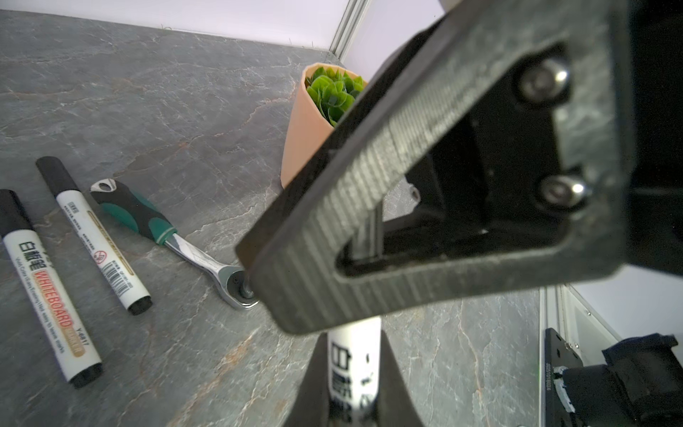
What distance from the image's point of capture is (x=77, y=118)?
224 mm

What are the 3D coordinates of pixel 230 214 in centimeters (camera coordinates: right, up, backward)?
(-11.7, -0.4, -24.7)

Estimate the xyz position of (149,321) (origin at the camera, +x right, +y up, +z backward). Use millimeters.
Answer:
(-140, -74, -171)

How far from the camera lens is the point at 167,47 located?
1.101 feet

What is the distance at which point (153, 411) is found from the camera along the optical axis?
0.149m

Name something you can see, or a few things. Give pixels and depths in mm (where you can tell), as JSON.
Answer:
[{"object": "green plant", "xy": [306, 128], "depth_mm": 214}, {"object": "green-handled ratchet wrench", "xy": [166, 228], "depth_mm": 195}, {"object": "white pen", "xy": [354, 362]}]

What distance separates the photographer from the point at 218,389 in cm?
17.0

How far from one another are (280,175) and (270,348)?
0.179 meters

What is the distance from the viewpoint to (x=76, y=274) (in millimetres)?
166

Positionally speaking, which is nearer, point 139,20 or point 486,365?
point 486,365

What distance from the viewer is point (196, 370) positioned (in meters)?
0.170

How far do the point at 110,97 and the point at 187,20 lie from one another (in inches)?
8.75

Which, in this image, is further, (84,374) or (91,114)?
(91,114)

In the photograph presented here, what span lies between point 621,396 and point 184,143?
1.868 ft

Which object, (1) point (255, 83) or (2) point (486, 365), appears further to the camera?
(1) point (255, 83)

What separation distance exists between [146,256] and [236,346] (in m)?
0.099

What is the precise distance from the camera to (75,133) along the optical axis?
21.6 centimetres

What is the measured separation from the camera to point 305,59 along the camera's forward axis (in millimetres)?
531
